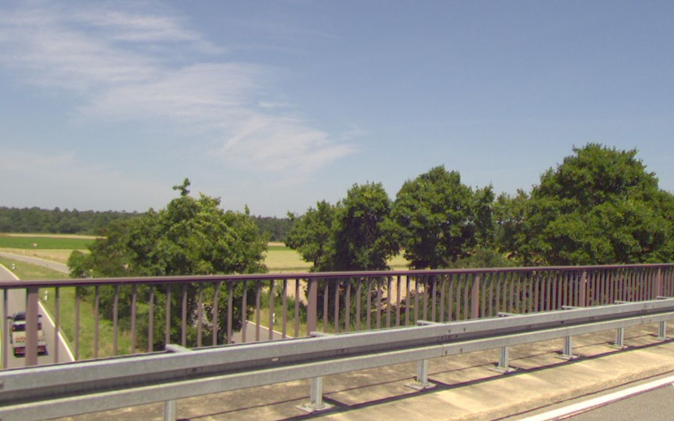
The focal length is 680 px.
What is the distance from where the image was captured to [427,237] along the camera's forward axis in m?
49.5

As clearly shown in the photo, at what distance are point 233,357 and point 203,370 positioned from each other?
6.83 m

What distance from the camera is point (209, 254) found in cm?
3279

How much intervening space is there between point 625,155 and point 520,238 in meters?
8.74

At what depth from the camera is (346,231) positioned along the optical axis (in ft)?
186

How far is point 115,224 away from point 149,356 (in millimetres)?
14945

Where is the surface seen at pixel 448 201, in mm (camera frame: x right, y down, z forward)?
(8200, -636, 49813)

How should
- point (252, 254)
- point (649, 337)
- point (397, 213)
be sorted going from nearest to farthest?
point (649, 337) < point (252, 254) < point (397, 213)

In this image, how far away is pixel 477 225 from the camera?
5131 cm

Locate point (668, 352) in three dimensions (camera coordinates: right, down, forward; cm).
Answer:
(437, 180, 876)

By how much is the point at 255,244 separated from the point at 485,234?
22.7m

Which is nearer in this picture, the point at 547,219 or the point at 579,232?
the point at 579,232

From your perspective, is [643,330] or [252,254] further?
[252,254]

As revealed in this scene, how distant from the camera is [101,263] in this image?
52.1 metres

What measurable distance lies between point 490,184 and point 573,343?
4067 centimetres

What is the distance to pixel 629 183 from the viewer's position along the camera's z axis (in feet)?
149

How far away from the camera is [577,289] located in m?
10.1

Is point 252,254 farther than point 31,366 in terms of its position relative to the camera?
No

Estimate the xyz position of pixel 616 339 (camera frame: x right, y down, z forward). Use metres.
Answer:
(3.97, 1.77, 9.48)

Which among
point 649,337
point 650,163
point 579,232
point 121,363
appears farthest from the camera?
point 650,163

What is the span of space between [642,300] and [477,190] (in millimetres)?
44303

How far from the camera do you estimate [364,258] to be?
5479 cm

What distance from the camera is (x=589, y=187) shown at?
40.6m
